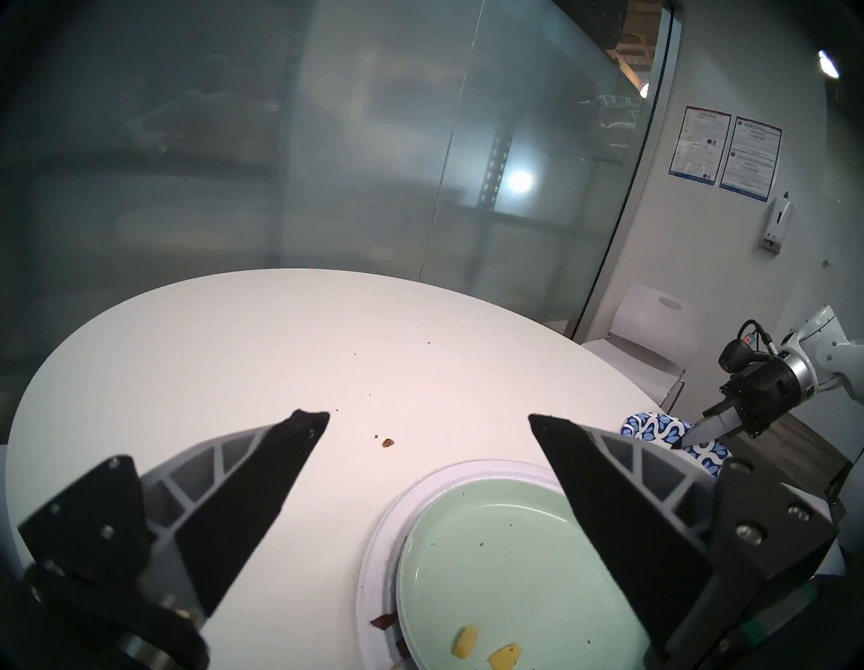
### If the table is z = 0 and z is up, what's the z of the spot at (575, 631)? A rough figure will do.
approximately 20 mm

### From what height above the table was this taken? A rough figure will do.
approximately 240 mm

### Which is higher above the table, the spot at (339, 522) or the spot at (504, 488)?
the spot at (504, 488)

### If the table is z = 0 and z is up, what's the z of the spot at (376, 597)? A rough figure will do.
approximately 19 mm

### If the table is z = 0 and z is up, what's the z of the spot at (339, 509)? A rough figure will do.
approximately 0 mm

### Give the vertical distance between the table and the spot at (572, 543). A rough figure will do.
approximately 17 mm

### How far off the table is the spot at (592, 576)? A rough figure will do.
approximately 17 mm

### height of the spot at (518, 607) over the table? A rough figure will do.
approximately 19 mm

